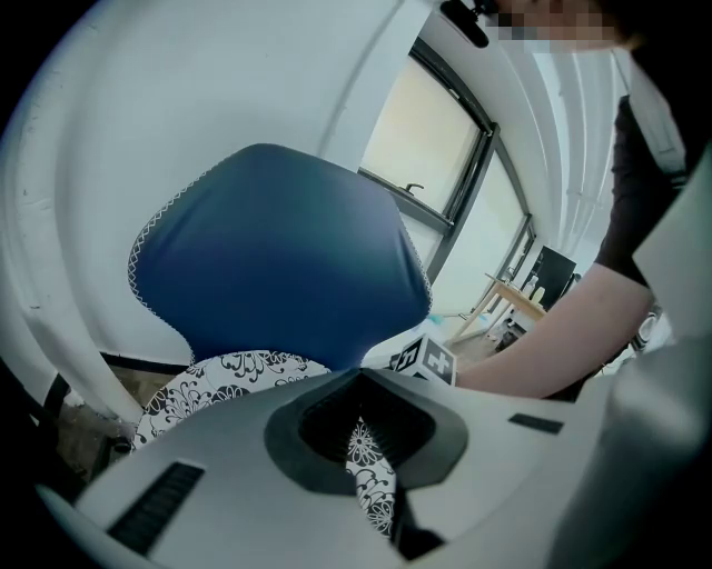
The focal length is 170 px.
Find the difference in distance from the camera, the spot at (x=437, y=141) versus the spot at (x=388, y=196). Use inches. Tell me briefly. About 17.9 in further away.
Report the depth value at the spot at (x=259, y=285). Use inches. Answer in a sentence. The spot at (x=259, y=285) sits about 8.6 in away.
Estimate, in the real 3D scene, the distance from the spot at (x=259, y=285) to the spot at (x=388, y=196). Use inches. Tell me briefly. Approximately 10.5 in.
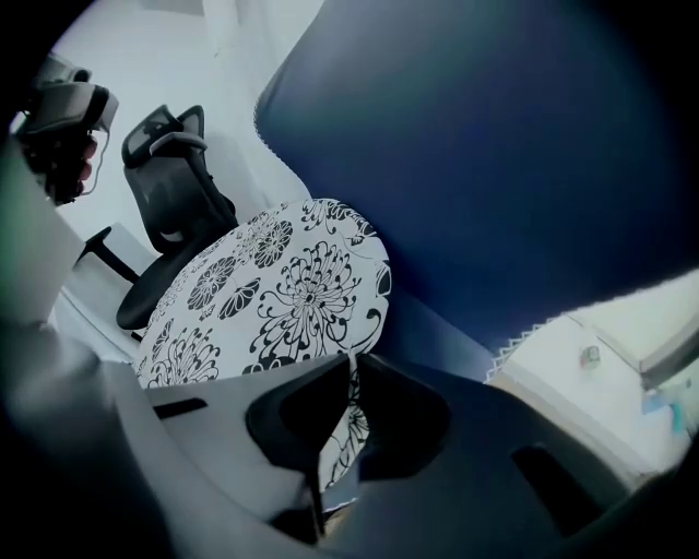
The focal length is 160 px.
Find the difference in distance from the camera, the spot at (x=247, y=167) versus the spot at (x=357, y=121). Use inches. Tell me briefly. About 26.6 in further away.
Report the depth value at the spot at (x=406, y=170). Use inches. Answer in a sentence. The spot at (x=406, y=170) sits about 3.9 in away.
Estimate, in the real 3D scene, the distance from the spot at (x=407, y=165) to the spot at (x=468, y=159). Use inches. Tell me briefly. Approximately 1.6 in.
